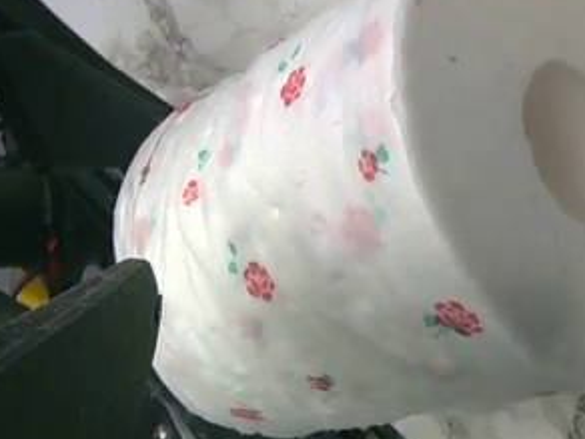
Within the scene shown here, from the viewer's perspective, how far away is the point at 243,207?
16.8 centimetres

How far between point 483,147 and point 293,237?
0.138 ft

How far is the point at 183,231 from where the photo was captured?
187 millimetres

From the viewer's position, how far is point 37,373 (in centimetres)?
10.7

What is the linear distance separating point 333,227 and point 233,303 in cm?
3.9

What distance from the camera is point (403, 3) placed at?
13.3 cm

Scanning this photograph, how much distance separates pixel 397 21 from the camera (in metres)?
0.131

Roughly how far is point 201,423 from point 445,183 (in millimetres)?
289

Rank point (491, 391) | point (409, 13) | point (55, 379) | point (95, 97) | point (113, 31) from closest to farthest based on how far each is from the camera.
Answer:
point (55, 379), point (409, 13), point (491, 391), point (95, 97), point (113, 31)

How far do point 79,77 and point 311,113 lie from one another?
0.144m

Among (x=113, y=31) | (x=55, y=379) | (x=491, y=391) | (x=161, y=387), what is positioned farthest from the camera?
(x=113, y=31)

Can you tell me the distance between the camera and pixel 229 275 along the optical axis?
174 mm

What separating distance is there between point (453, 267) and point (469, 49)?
1.59 inches

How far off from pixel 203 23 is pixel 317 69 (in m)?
0.260

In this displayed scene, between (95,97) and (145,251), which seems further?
(95,97)

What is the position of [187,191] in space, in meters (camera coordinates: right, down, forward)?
(-0.024, -0.007, 0.188)

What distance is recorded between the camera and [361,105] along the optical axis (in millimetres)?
135

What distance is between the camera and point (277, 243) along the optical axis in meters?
0.160

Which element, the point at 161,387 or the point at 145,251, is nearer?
the point at 145,251

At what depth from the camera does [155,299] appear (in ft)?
0.501

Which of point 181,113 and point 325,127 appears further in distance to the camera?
point 181,113

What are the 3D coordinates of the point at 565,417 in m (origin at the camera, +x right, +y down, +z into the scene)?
(0.082, 0.060, 0.231)

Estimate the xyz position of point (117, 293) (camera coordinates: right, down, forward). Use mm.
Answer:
(-28, 12, 133)
